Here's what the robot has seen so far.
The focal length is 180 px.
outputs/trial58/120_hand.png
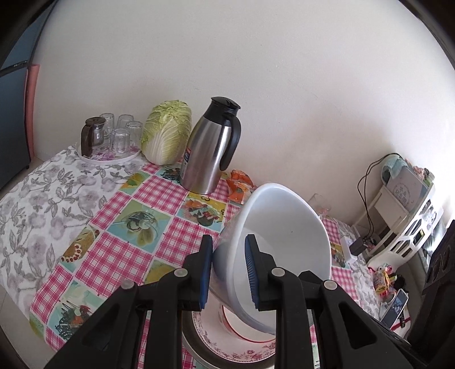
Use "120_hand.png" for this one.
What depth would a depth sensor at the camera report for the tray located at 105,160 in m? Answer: 0.442 m
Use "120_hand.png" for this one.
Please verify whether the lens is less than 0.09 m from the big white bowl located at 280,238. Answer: no
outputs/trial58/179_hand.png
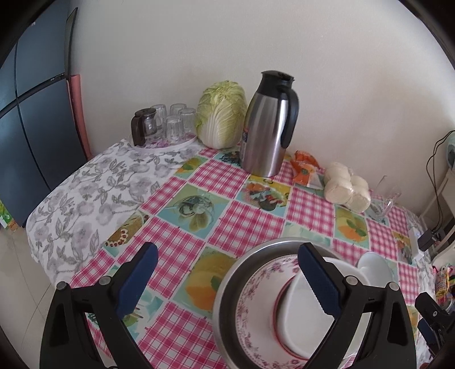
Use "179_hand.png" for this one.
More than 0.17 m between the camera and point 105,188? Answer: yes
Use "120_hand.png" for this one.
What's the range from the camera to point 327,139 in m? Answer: 0.571 m
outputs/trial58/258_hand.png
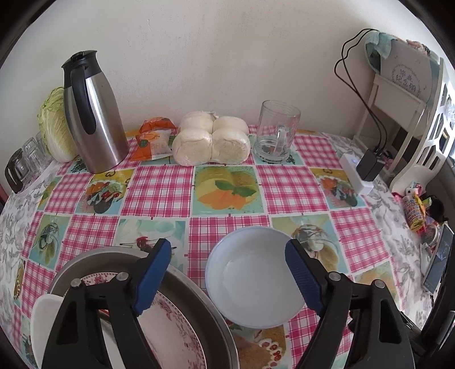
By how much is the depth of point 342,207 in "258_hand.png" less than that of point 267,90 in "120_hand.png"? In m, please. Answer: 0.218 m
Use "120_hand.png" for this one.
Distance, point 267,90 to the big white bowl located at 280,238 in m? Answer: 0.534 m
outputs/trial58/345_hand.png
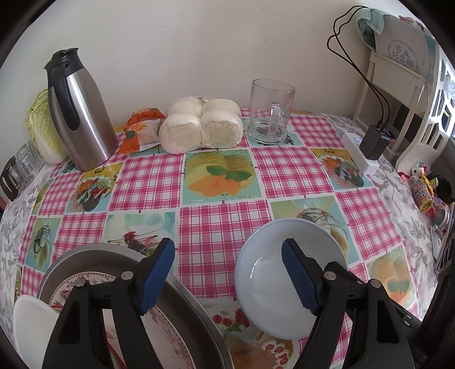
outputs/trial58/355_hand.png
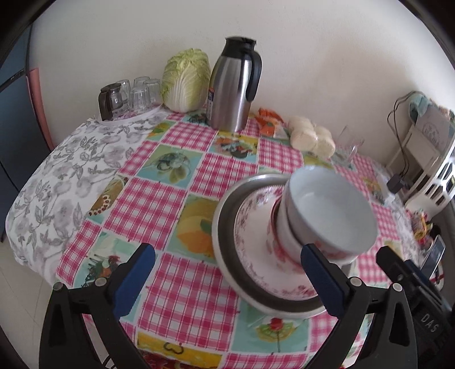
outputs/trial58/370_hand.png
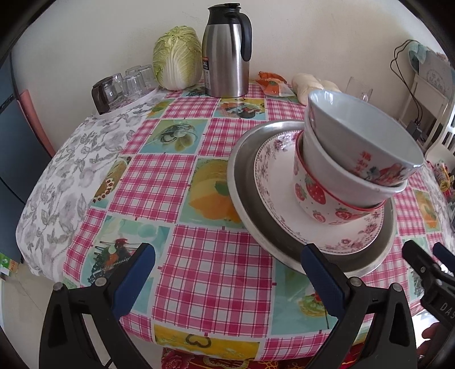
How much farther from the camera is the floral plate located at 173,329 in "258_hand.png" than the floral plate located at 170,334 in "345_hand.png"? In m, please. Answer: 0.026 m
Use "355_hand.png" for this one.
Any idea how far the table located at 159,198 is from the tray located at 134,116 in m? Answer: 0.342 m
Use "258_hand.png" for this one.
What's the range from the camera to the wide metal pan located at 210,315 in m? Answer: 0.129 m
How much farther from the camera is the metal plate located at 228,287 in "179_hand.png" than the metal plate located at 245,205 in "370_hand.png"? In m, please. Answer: 0.038 m
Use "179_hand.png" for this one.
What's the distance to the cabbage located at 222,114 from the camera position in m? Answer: 0.432 m
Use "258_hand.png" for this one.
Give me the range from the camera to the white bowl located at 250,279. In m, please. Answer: 0.184 m
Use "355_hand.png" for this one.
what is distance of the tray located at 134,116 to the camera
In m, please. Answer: 0.454 m
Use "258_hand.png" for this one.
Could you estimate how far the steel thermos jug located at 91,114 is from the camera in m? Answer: 0.200 m
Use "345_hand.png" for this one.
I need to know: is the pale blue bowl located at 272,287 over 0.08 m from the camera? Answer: yes
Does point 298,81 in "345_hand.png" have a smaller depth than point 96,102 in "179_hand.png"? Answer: yes
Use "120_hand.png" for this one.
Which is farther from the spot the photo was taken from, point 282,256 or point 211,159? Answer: point 211,159
